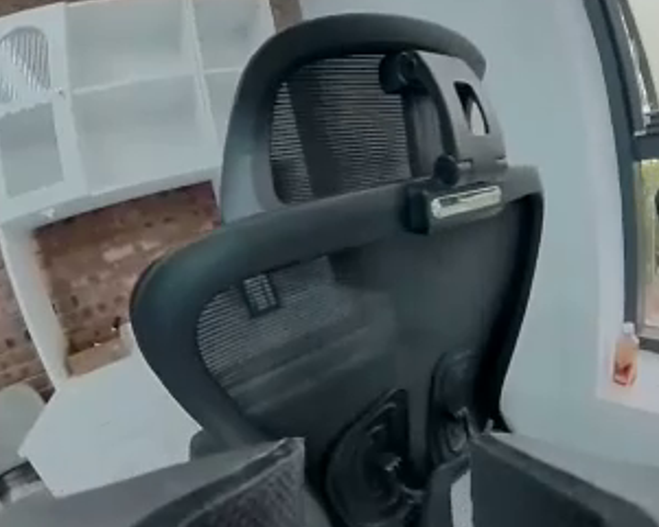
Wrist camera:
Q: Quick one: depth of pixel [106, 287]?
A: 1.168 meters.
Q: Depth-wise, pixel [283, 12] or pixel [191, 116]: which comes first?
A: I'd say pixel [191, 116].
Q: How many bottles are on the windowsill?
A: One
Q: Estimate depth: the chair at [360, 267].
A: Maybe 0.295 meters.
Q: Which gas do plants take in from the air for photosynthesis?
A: Carbon dioxide
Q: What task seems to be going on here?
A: Possibly handling or adjusting an office chair
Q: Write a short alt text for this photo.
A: A black mesh office chair seen from behind in a room with white shelving and exposed brick.
